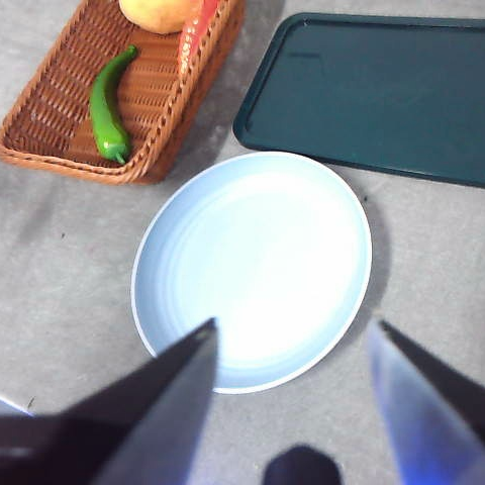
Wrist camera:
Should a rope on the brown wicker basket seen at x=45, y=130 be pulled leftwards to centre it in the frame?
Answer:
no
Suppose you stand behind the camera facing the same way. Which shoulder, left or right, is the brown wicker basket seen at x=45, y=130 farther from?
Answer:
right
